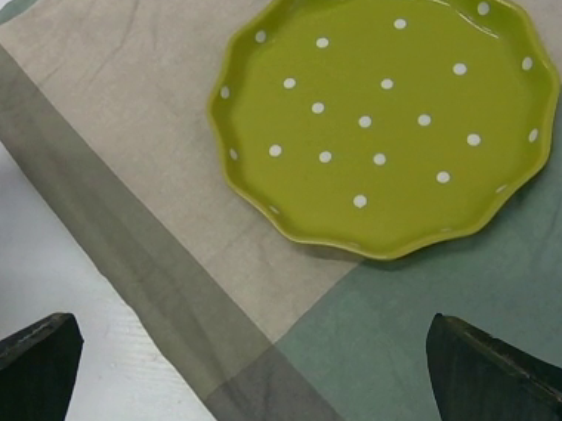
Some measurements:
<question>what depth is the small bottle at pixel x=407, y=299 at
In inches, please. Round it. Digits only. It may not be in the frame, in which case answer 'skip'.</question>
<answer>skip</answer>
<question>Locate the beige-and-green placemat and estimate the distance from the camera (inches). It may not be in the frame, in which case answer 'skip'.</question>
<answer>x=122, y=68, 16in</answer>
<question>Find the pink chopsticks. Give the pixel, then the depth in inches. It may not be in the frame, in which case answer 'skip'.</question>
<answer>skip</answer>
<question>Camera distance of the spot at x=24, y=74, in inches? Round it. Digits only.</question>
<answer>16</answer>
